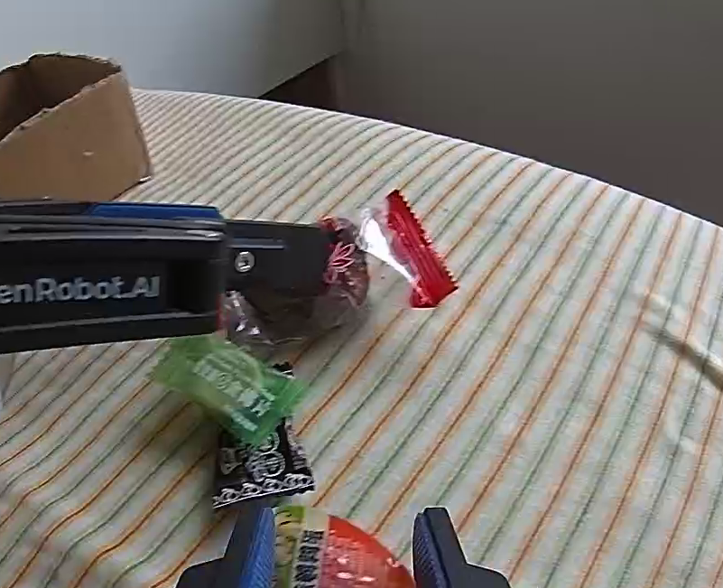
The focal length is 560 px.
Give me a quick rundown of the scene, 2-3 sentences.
A table with a striped cloth holds several small wrapped items, including a green one, a black-and-white one and a clear one with a red end. A dark robot arm or gripper reaches in from the left, and another gripper's two blue-and-black fingers are at the bottom edge near a red-and-green labelled item. A brown cardboard box stands at the back left.

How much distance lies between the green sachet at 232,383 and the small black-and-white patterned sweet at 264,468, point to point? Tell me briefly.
I'd say 2.6 cm.

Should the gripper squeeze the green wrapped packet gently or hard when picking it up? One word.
Gently

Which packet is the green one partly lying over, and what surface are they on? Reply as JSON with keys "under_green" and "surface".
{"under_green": "black-and-white patterned packet", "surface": "striped tablecloth"}

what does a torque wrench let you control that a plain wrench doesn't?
How tightly a fastener is turned

